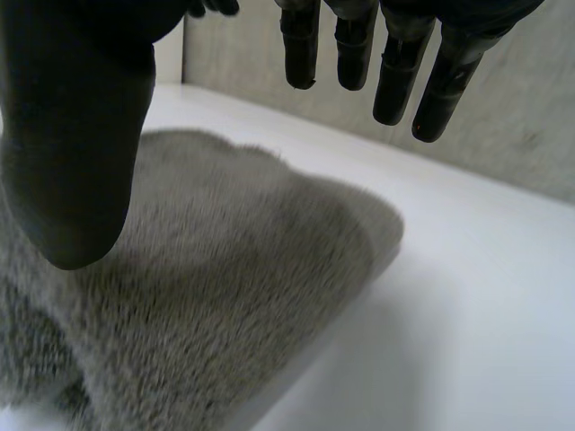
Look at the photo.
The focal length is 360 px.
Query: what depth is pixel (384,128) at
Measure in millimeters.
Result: Maybe 649 mm.
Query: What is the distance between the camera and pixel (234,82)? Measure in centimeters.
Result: Its depth is about 83.3 cm.
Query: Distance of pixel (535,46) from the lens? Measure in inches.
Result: 19.3 in.
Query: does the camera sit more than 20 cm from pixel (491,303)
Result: yes
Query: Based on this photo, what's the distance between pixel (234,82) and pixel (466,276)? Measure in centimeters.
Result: The distance is about 68.7 cm.
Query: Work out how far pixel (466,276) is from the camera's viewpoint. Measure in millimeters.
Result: Its depth is about 327 mm.
